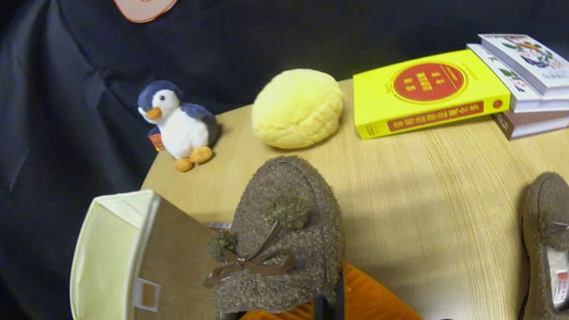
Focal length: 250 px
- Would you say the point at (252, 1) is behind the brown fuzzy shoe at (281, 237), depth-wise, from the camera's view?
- yes
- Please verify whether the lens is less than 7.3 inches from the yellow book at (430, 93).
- no
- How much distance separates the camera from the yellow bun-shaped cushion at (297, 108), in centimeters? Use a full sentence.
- Looking through the camera, the yellow bun-shaped cushion at (297, 108) is about 38.8 centimeters away.
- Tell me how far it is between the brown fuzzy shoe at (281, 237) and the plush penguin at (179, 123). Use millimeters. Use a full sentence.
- The straight-line distance between the brown fuzzy shoe at (281, 237) and the plush penguin at (179, 123) is 470 millimeters.
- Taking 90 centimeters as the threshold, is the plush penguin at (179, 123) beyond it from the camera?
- no
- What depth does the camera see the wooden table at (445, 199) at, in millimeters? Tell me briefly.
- The wooden table at (445, 199) sits 275 millimeters from the camera.
